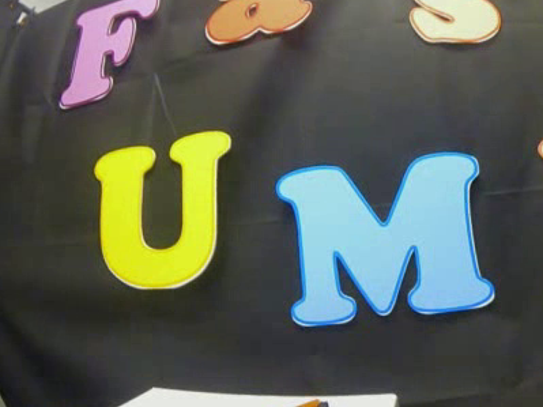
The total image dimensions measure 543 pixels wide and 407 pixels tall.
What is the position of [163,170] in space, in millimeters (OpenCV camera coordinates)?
(-217, -71, 845)

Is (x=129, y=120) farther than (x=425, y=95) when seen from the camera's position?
Yes

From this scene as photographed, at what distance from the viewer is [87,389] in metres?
0.836

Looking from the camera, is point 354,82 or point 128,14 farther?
point 128,14

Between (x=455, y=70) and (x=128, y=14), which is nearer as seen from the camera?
(x=455, y=70)

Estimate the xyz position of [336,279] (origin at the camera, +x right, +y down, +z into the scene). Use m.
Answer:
(0.107, 0.145, 0.723)

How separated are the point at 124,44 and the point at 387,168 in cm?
70.3

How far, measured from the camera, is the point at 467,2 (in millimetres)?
735

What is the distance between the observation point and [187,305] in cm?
79.3

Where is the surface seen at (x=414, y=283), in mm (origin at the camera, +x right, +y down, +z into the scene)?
(233, 152, 684)

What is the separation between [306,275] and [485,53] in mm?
567

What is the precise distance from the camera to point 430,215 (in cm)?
69.0

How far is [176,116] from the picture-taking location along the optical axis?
33.72 inches

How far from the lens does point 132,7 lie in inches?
37.67

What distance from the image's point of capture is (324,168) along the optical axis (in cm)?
75.6

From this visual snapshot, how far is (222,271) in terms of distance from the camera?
0.782 metres

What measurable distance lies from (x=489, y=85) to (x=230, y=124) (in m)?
0.486

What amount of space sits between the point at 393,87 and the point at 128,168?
0.549 metres

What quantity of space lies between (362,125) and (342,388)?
20.56 inches

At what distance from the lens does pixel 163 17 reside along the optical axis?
3.025 ft

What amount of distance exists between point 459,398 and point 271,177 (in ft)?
1.765
